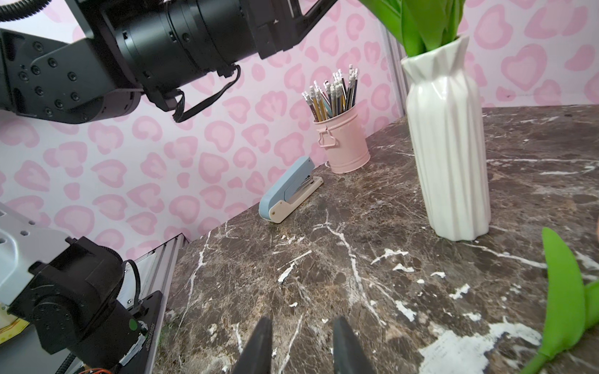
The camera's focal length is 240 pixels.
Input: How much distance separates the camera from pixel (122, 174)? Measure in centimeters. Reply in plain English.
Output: From the viewpoint of this photo, pixel (122, 174) is 55.4 cm away.
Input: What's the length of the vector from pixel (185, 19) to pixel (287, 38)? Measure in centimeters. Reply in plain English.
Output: Pixel (185, 19) and pixel (287, 38) sit about 7.8 cm from each other.
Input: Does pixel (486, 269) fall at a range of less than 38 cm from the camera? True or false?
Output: True
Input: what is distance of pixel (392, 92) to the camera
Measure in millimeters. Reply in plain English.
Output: Pixel (392, 92) has a depth from the camera of 728 mm.
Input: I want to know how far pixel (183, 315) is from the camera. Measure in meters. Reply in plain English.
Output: The estimated depth of pixel (183, 315) from the camera is 0.349 m.
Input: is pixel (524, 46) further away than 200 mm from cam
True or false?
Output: True
